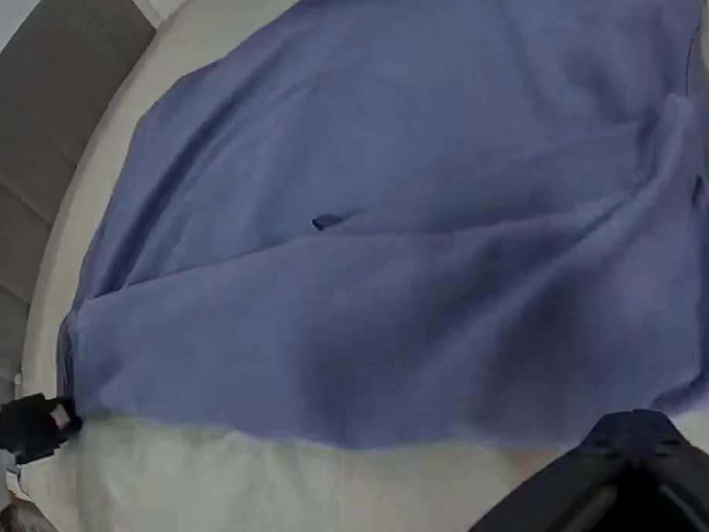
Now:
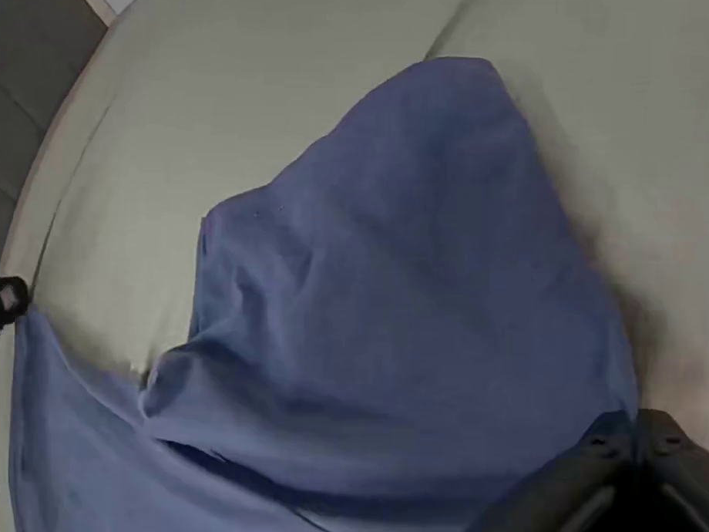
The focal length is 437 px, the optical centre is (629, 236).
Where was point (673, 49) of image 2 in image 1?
out of view
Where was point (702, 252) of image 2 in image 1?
out of view
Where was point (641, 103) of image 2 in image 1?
out of view
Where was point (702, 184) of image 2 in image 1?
out of view
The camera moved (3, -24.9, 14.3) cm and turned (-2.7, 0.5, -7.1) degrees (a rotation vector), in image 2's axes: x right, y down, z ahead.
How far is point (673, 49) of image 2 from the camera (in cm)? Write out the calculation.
In image 1: out of view, so can't triangulate
Depth ≈ 17.5 cm
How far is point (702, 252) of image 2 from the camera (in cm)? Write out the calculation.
In image 1: out of view, so can't triangulate
Depth ≈ 13.6 cm
